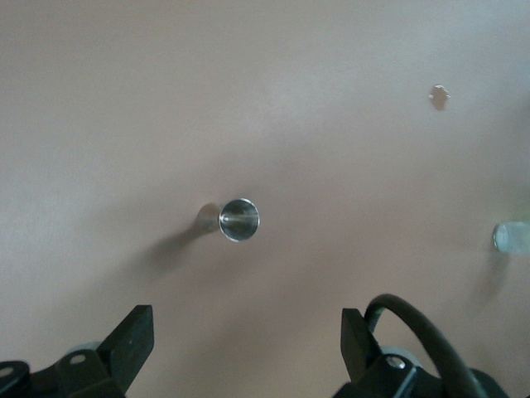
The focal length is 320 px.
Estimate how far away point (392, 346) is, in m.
0.609
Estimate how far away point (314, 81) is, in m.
0.548
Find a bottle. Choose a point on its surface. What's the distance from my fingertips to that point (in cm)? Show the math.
Where the fingertips would meet: pixel (247, 324), depth: about 16.4 cm
Bottle: pixel (511, 236), depth: about 72.4 cm
Forward = object depth - fingertip depth = 72.4 - 16.4 = 56.0 cm
Right of the fingertips: about 56.6 cm
Down from the fingertips: about 1.5 cm
Straight-line distance = sqrt(forward^2 + right^2 + down^2) = sqrt(56.0^2 + 56.6^2 + 1.5^2) = 79.6 cm
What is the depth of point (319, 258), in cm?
54.3
